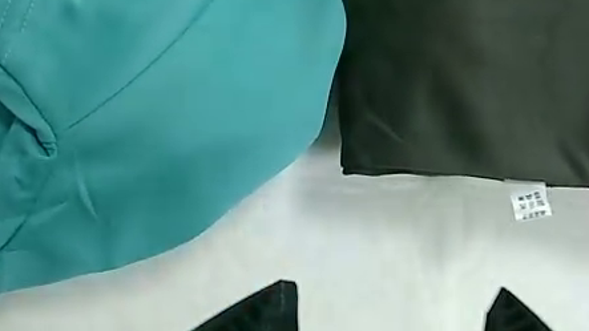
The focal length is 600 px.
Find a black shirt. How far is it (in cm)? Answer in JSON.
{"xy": [529, 45], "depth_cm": 21.7}
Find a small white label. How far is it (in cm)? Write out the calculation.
Location: (532, 204)
Edge pixels: (512, 206), (547, 197)
Apparent span = √((547 - 512)² + (206 - 197)²) = 36 px
Real span ≈ 1.3 cm
Distance = focal length × real span / apparent span = 600 × 1.3 / 36 = 21.7 cm
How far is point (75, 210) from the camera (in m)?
0.231
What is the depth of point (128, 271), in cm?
26.2
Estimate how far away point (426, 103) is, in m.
0.218
